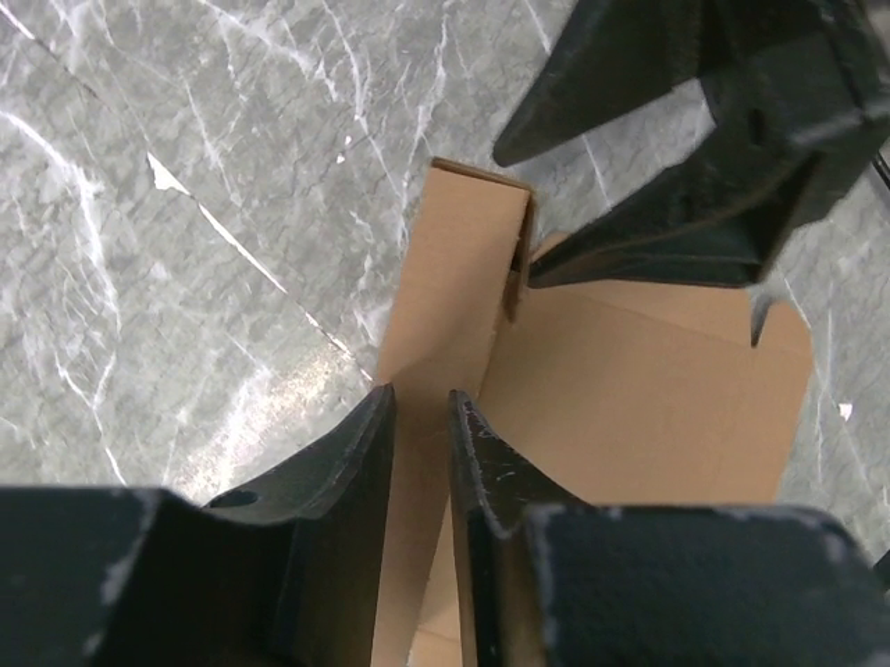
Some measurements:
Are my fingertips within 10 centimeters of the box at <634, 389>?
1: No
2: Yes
1
